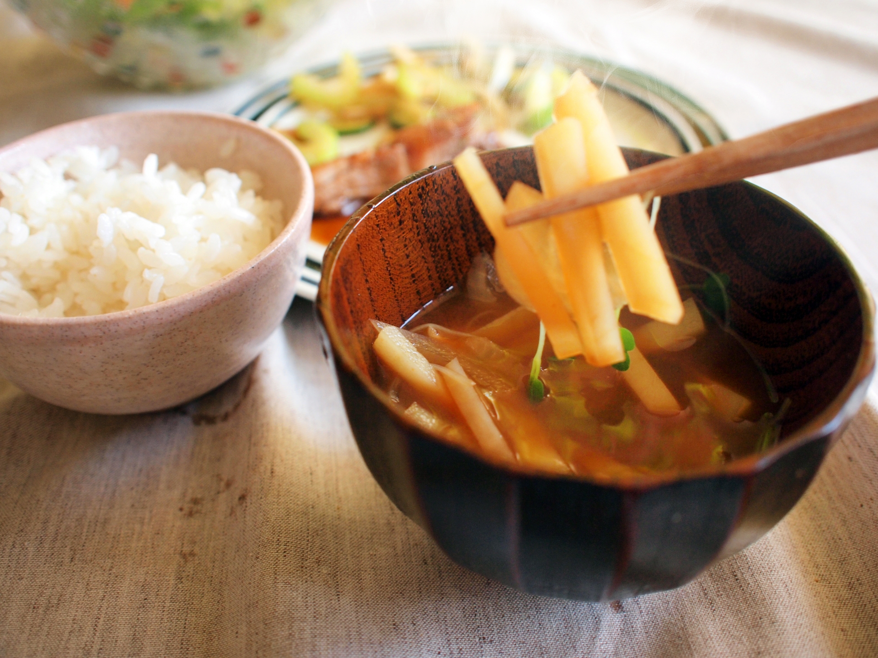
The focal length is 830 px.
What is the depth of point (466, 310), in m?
0.231
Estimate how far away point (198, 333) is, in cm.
21.4
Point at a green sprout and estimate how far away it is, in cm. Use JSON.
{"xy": [536, 370], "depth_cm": 20.3}
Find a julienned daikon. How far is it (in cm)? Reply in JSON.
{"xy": [623, 211], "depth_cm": 18.0}
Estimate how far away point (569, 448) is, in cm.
19.2
